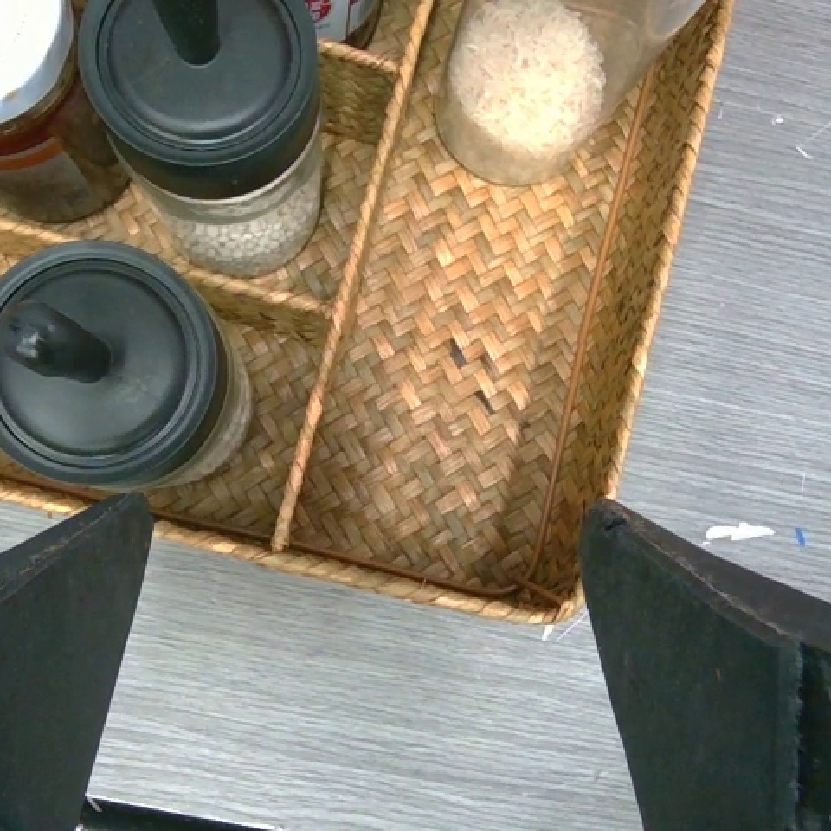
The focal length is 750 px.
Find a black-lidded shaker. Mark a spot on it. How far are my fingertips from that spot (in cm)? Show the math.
Where the fingertips would meet: at (356, 515), depth: about 14.9 cm
Black-lidded shaker: at (99, 364), depth: about 17.2 cm
Forward = object depth - fingertip depth = 17.2 - 14.9 = 2.3 cm
Right of the fingertips: about -6.0 cm
Down from the fingertips: about -3.2 cm
Straight-line distance = sqrt(forward^2 + right^2 + down^2) = sqrt(2.3^2 + (-6.0)^2 + (-3.2)^2) = 7.2 cm
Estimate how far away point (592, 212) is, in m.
0.310
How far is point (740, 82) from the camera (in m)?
0.322
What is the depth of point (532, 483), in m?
0.301
